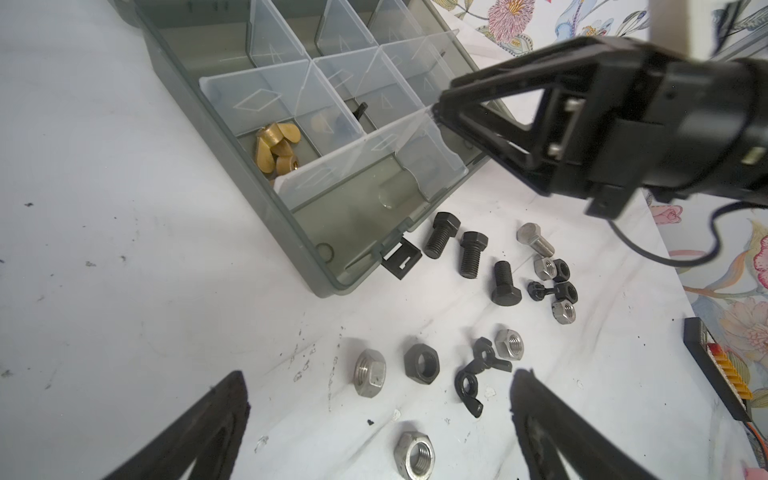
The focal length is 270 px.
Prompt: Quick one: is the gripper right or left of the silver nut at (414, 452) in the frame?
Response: left

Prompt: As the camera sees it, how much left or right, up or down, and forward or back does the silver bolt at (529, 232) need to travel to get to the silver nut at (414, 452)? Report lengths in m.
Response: left 0.154 m, down 0.137 m and back 0.139 m

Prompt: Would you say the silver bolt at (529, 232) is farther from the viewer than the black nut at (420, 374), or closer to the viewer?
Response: farther

